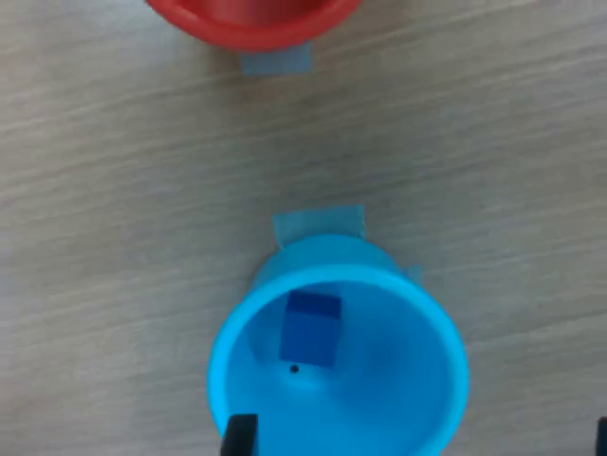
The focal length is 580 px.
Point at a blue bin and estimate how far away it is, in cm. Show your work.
Location: (436, 380)
Opposite edges: (213, 345), (463, 345)
Apparent size = 463 - 213 = 250 px
Physical size: about 9.3 cm
Distance from the camera = focal length * physical size / apparent size = 580 * 9.3 / 250 = 21.6 cm
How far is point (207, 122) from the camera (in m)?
0.269
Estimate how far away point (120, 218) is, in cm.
28.1
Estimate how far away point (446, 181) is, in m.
0.276
